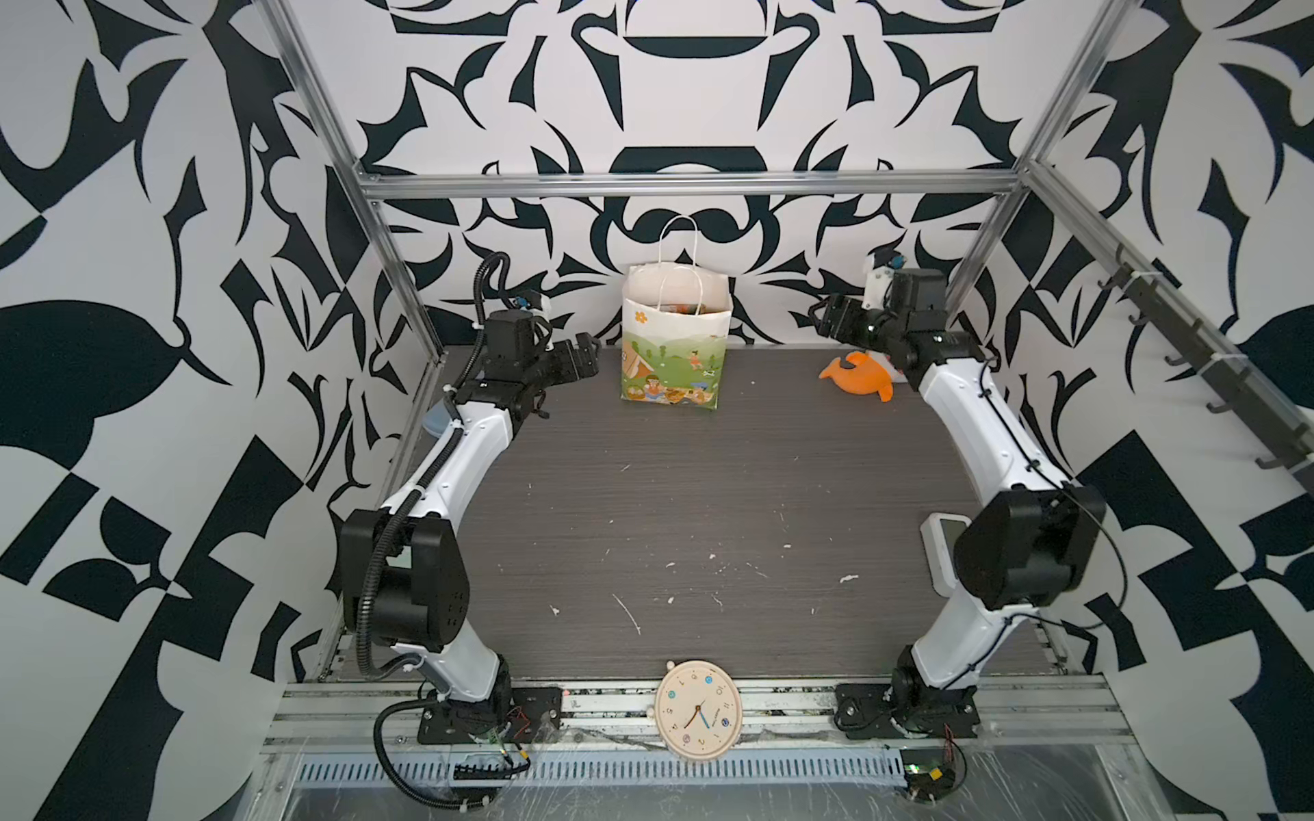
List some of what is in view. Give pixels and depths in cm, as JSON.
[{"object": "round wooden clock", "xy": [697, 695], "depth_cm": 75.0}]
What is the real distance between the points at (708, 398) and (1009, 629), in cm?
64.1
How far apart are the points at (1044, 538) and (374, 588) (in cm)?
61.2
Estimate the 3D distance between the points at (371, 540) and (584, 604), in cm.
45.2
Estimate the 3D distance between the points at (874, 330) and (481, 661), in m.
0.674
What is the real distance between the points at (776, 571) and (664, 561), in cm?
19.4
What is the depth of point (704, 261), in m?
1.097
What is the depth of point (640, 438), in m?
1.098
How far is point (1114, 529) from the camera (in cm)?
75.4
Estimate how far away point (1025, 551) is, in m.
0.480
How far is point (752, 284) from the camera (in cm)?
115.3
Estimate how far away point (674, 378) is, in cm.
103.7
